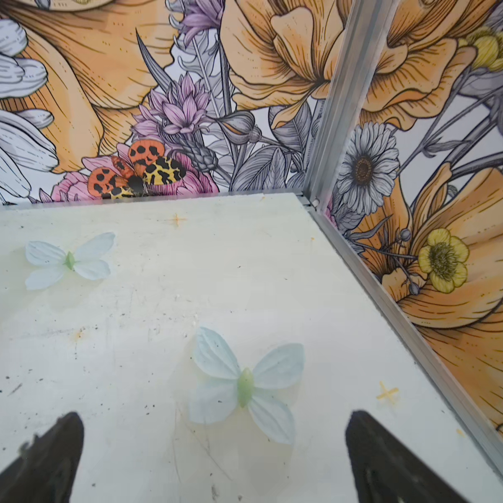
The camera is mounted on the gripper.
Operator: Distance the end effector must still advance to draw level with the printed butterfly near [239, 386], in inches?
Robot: 4.2
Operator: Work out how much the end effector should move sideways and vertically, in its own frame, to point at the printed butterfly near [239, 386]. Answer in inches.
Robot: right by 0.8 and down by 4.4
